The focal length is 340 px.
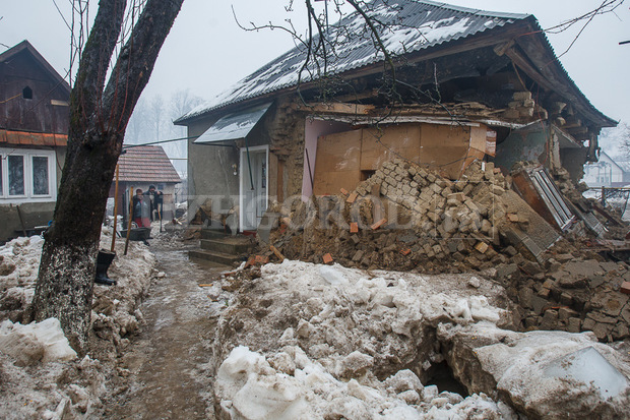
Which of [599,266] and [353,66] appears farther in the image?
[353,66]

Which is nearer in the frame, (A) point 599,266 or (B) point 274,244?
(A) point 599,266

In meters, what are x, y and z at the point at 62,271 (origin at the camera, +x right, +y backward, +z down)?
(-2.17, -2.96, 0.52)

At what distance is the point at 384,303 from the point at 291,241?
3.62 metres

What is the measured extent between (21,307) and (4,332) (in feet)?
3.01

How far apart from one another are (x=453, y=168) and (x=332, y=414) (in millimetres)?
4851

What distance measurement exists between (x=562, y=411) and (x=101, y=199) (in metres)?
3.63

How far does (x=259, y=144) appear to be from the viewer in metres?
8.84

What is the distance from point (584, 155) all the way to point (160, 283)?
13.7m

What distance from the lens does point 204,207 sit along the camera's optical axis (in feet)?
36.2

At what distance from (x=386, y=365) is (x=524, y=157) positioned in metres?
7.34

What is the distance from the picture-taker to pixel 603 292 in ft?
12.9

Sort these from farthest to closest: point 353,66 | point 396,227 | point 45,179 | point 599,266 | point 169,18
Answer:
point 45,179, point 353,66, point 396,227, point 599,266, point 169,18

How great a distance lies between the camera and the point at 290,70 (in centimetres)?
938

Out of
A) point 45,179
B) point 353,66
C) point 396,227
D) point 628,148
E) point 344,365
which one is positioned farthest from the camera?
point 628,148

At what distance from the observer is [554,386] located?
1948 mm

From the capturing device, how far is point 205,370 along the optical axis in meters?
3.31

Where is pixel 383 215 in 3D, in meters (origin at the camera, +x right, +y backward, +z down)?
(1.15, -5.79, 0.09)

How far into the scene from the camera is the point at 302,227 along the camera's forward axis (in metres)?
6.88

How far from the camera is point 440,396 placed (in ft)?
7.91

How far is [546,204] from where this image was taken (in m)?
6.25

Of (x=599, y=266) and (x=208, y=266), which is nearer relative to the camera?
(x=599, y=266)

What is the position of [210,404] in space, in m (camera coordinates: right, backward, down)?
(-0.85, -2.80, 1.58)
